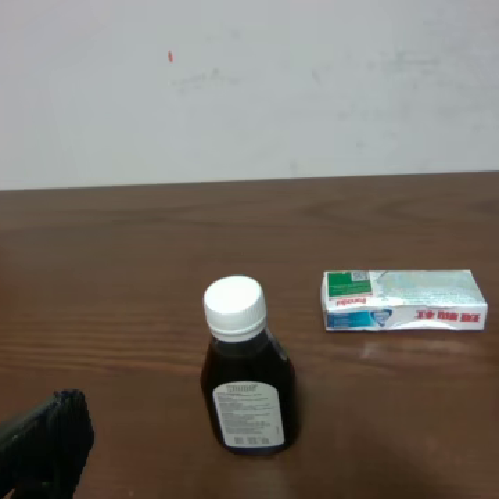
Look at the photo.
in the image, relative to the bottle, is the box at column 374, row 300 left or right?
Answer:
right
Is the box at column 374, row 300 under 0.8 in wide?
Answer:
no
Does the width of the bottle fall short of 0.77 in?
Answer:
no
